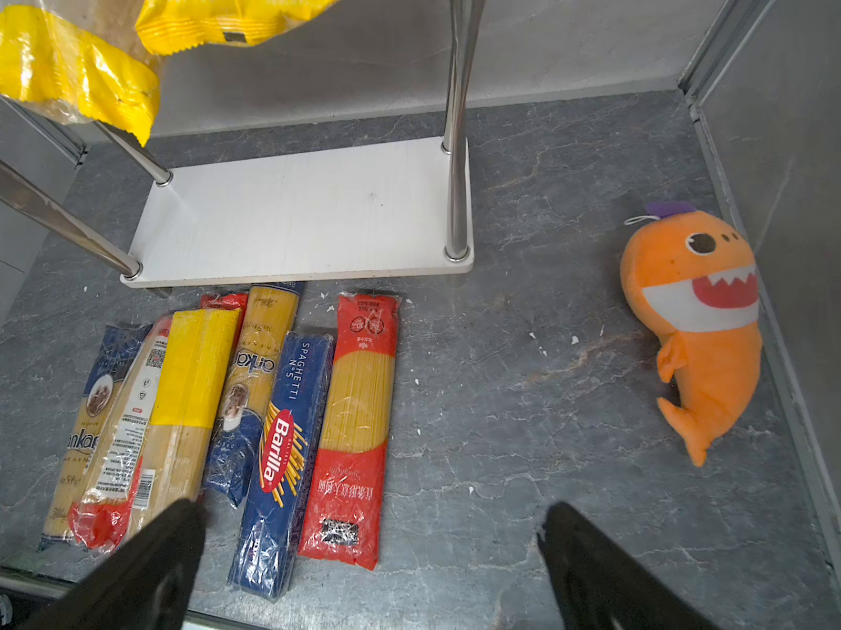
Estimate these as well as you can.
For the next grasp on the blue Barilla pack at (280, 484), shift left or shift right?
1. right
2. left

2

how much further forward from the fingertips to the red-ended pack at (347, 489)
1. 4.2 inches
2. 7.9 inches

2

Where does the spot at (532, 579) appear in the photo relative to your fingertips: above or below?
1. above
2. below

2

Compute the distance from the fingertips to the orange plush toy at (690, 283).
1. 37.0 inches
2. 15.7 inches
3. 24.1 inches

2

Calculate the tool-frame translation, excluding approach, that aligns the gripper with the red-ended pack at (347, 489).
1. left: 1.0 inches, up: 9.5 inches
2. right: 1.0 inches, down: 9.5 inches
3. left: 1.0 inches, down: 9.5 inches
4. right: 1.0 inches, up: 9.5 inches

3

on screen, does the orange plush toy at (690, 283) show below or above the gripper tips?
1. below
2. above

2

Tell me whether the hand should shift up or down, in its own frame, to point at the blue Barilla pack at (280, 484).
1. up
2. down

2

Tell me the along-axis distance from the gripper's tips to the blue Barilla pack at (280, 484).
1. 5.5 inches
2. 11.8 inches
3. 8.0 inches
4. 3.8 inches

3

